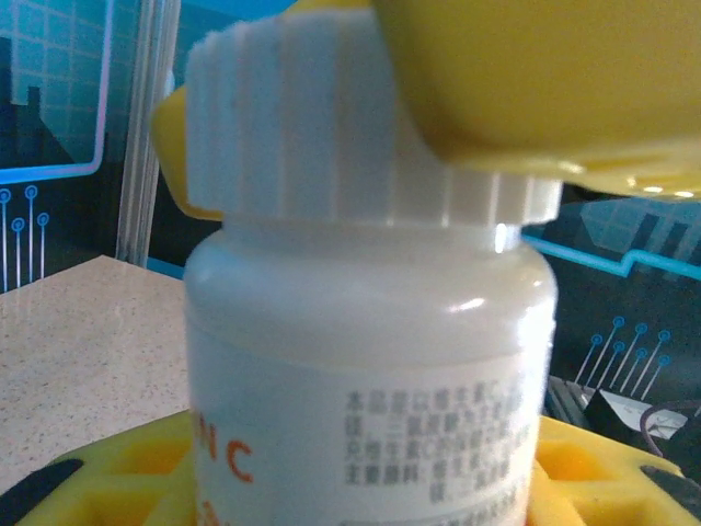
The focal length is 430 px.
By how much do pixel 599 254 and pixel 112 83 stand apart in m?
0.762

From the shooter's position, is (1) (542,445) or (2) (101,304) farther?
(2) (101,304)

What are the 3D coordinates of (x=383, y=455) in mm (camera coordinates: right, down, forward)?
(3, 20, 43)

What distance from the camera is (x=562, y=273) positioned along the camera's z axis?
66.0 centimetres

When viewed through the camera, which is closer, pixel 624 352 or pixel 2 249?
pixel 2 249

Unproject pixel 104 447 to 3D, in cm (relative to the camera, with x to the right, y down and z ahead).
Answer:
(-3.9, 2.9, 6.6)

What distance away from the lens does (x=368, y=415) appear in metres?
0.043

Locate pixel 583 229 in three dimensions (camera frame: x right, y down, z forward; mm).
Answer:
(352, -49, 640)

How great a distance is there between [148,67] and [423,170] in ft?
2.401

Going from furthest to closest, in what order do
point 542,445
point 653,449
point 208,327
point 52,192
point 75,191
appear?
point 75,191, point 52,192, point 653,449, point 542,445, point 208,327

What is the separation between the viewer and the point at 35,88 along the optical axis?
0.490 m

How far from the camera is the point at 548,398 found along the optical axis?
64.2 cm

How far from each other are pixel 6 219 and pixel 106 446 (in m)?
0.579

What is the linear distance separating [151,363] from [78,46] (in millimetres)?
405

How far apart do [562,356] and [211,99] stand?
2.504 feet

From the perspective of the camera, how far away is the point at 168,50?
25.19 inches

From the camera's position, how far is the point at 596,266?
0.651m

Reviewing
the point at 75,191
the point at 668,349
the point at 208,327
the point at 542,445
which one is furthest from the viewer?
the point at 668,349

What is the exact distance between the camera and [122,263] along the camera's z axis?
692 millimetres

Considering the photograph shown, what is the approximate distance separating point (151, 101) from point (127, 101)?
0.035m

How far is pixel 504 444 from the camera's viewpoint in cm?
4.8

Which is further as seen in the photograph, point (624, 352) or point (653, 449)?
point (624, 352)

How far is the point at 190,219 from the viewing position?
2.393 ft
